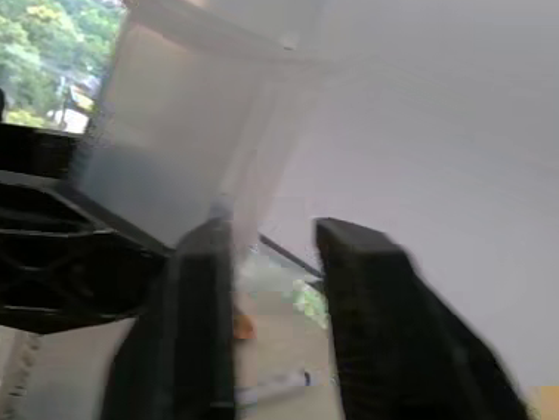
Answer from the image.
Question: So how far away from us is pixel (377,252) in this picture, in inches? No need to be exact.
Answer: 3 inches

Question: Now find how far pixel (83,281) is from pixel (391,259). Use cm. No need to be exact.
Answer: 5 centimetres

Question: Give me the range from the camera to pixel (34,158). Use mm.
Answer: 136 millimetres

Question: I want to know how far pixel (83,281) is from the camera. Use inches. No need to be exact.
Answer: 4 inches

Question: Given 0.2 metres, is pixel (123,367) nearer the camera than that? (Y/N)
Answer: Y

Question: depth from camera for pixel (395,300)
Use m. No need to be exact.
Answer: 0.07 metres

